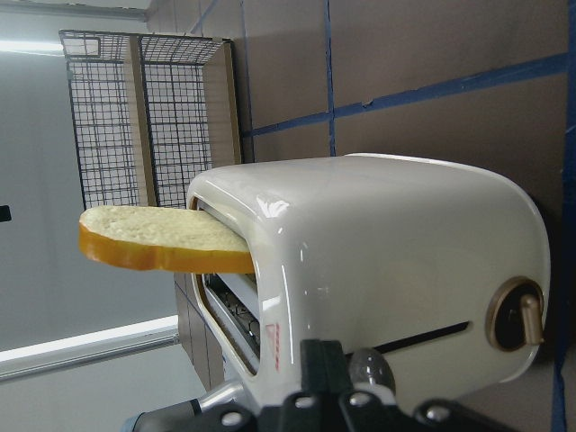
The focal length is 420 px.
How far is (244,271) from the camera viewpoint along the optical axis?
0.23 meters

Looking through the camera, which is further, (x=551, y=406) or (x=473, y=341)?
(x=551, y=406)

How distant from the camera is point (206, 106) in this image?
2.660 ft

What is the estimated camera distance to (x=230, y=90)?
68.4 centimetres

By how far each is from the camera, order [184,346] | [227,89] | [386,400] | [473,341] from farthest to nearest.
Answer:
[184,346], [227,89], [473,341], [386,400]

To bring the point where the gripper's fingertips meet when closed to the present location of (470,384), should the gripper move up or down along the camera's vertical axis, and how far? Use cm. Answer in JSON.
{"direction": "down", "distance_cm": 2.8}

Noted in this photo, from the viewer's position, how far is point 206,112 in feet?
2.67

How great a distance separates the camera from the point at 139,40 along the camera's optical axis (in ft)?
2.05

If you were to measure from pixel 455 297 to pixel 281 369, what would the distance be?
0.292 ft

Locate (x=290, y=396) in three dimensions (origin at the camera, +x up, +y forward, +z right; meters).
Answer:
(-0.052, 0.117, -0.001)

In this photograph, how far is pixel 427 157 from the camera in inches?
12.41

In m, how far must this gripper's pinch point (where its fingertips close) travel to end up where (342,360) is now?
0.02

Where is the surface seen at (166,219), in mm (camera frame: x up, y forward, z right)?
(-4, 263, -80)

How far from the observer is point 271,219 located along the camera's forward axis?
0.19 metres

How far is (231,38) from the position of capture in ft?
2.24

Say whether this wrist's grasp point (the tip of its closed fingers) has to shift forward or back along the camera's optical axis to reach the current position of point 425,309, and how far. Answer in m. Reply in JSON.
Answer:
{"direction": "forward", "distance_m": 0.034}

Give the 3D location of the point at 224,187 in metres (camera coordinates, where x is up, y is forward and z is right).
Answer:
(0.016, 0.254, -0.042)

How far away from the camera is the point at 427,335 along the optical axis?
195 millimetres

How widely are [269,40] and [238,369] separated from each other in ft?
1.44

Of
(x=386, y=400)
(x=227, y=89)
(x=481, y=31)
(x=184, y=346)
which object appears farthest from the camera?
(x=184, y=346)

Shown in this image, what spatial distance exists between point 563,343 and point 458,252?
0.10 metres

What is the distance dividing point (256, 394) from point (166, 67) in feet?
2.37

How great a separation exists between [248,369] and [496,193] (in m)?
0.17

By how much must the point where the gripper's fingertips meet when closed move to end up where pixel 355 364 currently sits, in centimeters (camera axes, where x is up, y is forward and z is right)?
(-0.1, 0.8, 1.4)

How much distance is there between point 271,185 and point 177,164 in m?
0.64

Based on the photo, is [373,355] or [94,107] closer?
[373,355]

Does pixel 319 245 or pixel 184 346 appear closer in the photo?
pixel 319 245
